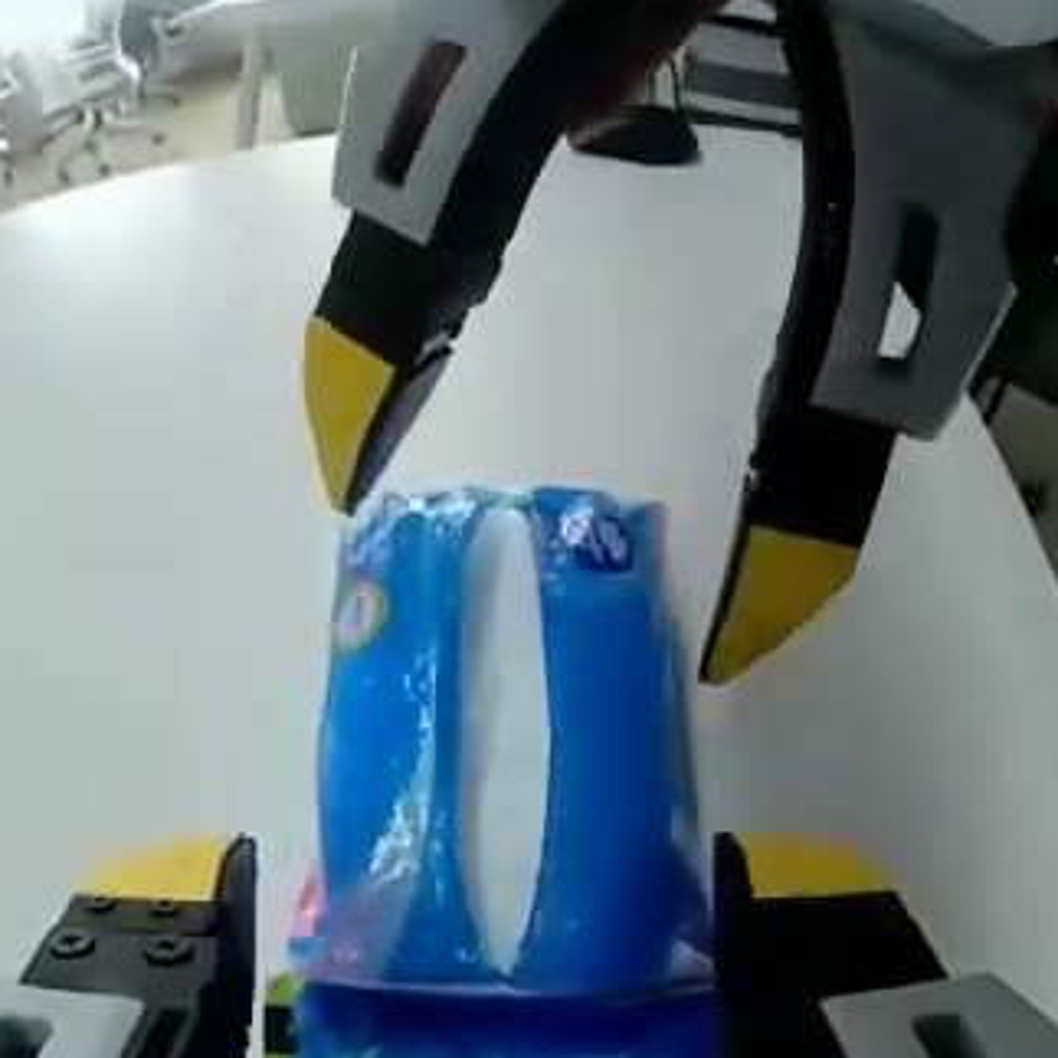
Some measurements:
The breadth of the blue wipes pack near 506,751 is about eight centimetres.
In camera coordinates, the blue wipes pack near 506,751 has a depth of fourteen centimetres.
